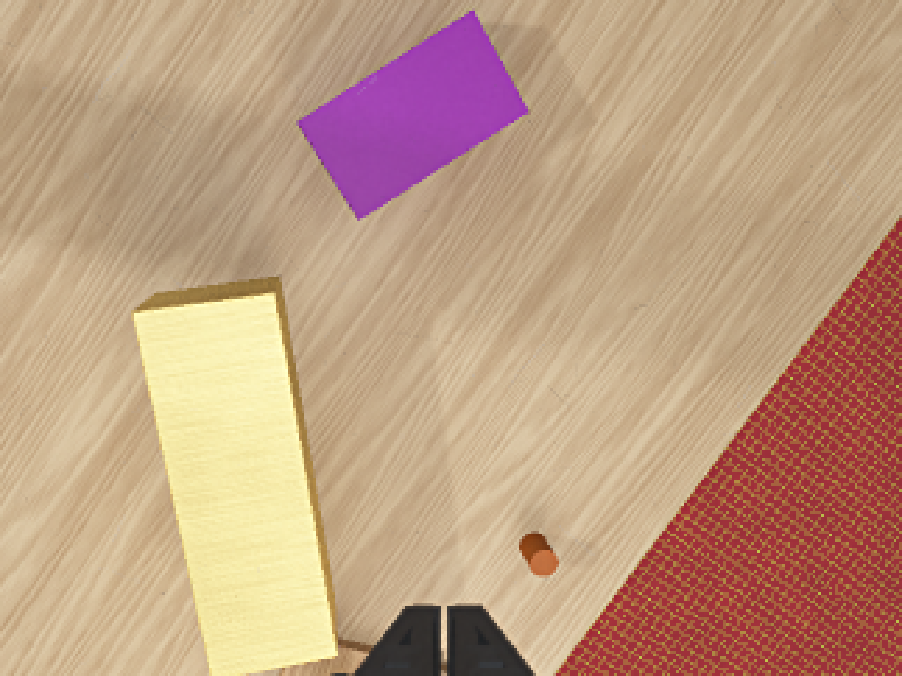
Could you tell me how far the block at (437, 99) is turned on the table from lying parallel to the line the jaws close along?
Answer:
around 32°
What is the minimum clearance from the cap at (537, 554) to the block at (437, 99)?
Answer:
around 21 cm
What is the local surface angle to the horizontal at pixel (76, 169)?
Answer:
around 0°
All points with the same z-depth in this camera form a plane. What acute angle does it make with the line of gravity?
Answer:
around 76°
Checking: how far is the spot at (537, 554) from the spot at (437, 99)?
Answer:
around 25 cm
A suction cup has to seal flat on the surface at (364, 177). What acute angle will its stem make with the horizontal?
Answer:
around 90°
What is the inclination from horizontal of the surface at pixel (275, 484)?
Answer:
around 0°
